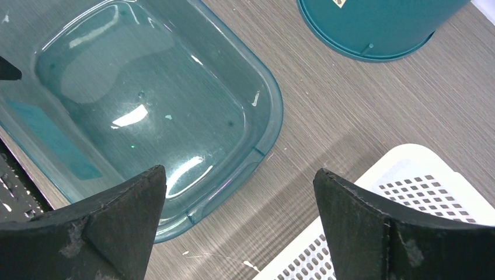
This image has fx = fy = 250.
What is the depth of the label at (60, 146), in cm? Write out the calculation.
Physical span: about 12.4 cm
Endpoints: (19, 102), (91, 178)
Span in pixels = sqrt((91 - 19)^2 + (178 - 102)^2) = 105 px
Distance = focal length * physical span / span in pixels = 250 * 12.4 / 105 = 29.5 cm
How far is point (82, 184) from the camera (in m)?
0.273
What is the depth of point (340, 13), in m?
0.339
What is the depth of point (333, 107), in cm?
37.6
